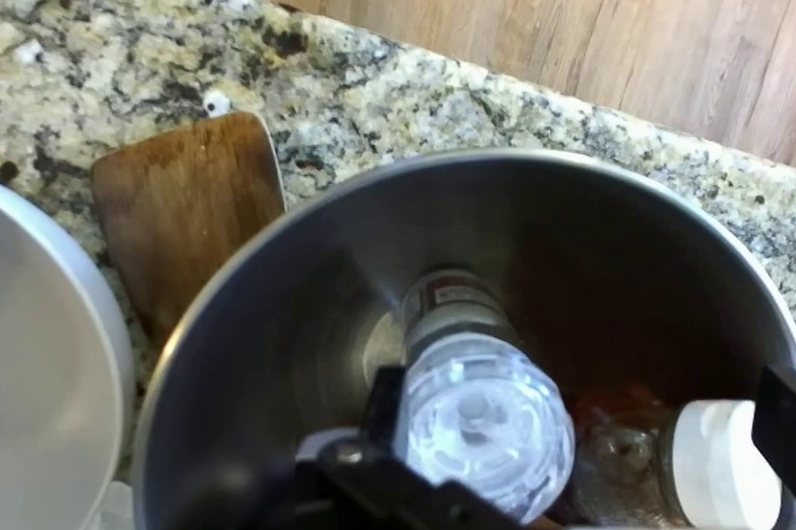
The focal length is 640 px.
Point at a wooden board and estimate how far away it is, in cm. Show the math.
Position in the image: (187, 189)
Opposite edges: (110, 257), (281, 196)
Apparent span = sqrt((281 - 110)**2 + (257 - 196)**2) = 182 px
Physical span ~ 7.3 cm
Depth = focal length * physical span / apparent span = 640 * 7.3 / 182 = 25.7 cm
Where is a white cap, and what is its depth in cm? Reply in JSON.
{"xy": [724, 478], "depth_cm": 18.5}
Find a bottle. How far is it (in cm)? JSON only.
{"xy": [486, 432], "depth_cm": 18.2}
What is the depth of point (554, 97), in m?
0.283
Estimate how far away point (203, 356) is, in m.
0.174
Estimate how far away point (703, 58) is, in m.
1.197
